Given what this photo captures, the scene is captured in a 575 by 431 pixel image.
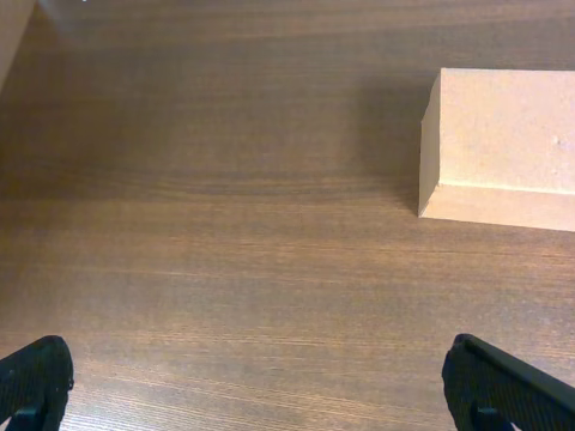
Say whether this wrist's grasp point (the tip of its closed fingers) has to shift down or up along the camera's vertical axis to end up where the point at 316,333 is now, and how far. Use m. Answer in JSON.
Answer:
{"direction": "down", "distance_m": 0.096}

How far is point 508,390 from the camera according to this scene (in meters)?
0.074

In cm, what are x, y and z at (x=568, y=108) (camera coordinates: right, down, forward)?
(26.6, -10.2, 38.2)

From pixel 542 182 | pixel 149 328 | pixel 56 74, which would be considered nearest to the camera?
pixel 542 182

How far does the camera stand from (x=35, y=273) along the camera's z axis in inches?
19.44

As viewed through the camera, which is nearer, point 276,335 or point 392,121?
point 276,335

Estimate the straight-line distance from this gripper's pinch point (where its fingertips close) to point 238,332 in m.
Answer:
0.363

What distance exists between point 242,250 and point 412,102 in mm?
297

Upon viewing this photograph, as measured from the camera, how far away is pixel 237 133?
53.7 cm

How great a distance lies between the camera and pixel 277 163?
51.3 centimetres

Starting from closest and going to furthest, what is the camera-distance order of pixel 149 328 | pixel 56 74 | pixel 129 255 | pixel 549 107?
pixel 549 107 → pixel 149 328 → pixel 129 255 → pixel 56 74

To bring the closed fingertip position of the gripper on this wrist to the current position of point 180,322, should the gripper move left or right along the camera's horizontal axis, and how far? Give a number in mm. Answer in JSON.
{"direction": "left", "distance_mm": 120}

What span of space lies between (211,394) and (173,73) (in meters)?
0.459

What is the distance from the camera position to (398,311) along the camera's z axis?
0.431 metres

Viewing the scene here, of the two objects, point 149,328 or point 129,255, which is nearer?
point 149,328

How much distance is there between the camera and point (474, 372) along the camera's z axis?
8.5 cm

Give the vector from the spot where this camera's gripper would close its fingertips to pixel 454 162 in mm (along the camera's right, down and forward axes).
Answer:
(164, -84, 281)

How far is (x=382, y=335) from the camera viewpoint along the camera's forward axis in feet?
1.389

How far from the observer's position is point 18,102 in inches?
23.94

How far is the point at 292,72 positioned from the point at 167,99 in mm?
191

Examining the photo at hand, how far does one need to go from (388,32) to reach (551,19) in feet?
0.703

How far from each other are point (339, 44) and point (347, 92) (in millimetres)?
88

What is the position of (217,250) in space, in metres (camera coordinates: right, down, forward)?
(-0.087, 0.044, 0.478)

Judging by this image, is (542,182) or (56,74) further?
(56,74)

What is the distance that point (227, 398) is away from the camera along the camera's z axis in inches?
16.40

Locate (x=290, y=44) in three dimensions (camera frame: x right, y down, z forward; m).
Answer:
(0.004, -0.256, 0.584)

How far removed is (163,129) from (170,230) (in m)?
0.158
